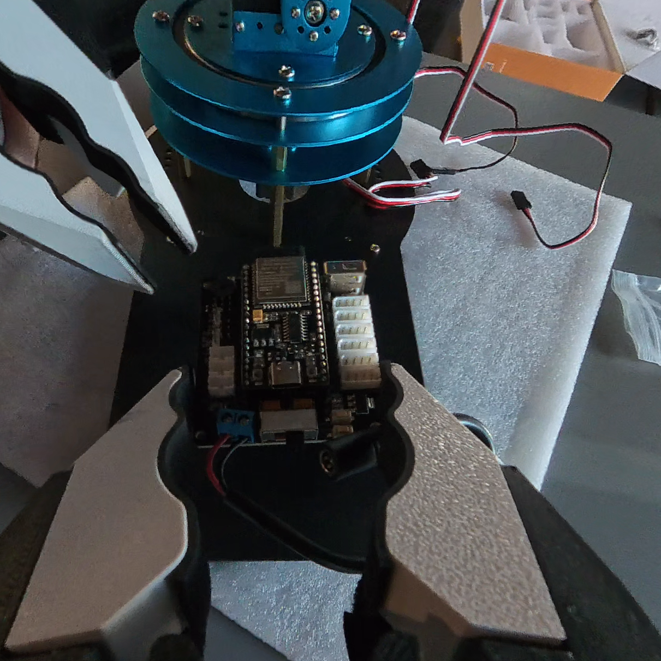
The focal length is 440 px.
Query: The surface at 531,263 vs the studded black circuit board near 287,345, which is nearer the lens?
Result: the studded black circuit board near 287,345
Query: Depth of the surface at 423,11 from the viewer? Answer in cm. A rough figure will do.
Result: 125 cm
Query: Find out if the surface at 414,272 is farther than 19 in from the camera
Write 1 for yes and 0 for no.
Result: 0
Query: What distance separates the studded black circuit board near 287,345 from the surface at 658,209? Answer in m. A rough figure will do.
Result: 0.28 m
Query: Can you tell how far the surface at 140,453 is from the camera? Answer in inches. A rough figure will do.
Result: 3 in
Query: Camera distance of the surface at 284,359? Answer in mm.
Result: 134 mm
